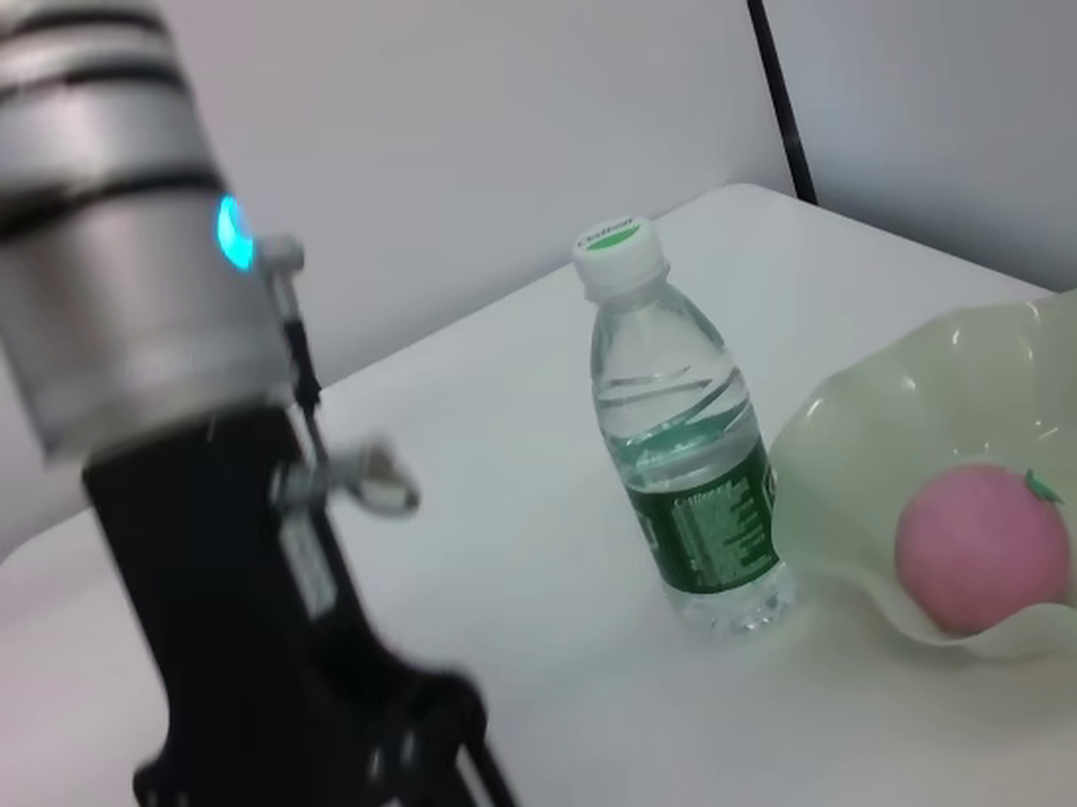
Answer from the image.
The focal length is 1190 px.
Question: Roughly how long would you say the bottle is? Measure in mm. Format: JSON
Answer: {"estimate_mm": 179}

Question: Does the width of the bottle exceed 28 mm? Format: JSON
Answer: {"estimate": true}

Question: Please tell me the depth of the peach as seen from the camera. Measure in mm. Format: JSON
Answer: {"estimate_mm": 422}

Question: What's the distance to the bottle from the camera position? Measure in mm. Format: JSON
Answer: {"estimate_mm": 454}

